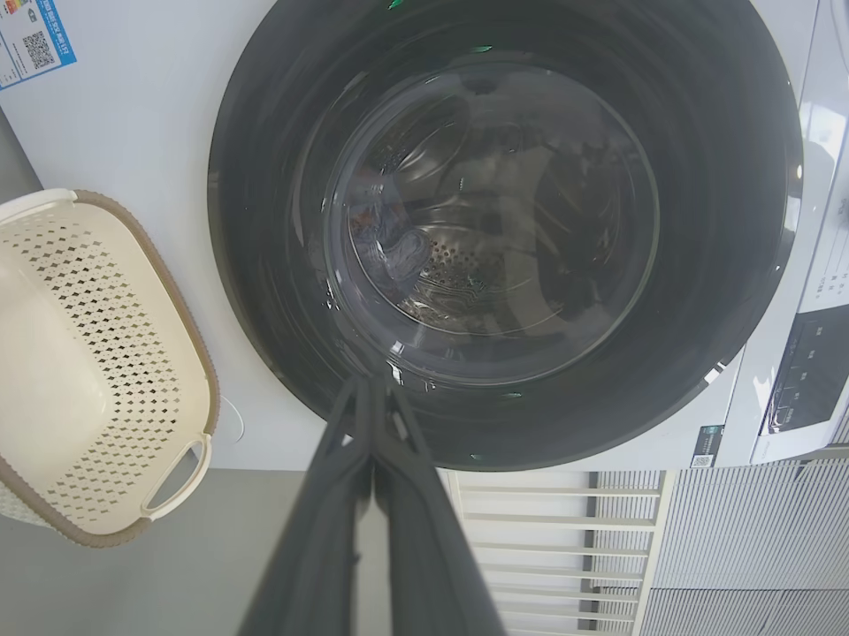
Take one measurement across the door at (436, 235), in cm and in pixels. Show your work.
Physical span ≈ 45.0 cm
Edge pixels: (211, 235), (793, 235)
Span in pixels = 793 - 211 = 582 px
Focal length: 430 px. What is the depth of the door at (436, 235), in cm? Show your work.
Distance = focal length · physical span / span in pixels = 430 · 45.0 / 582 = 33.2 cm
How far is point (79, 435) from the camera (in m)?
0.469
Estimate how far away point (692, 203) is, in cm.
30.9
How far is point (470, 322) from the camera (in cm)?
44.5
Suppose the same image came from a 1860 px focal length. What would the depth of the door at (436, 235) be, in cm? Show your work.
Distance = focal length · physical span / span in pixels = 1860 · 45.0 / 582 = 143.8 cm
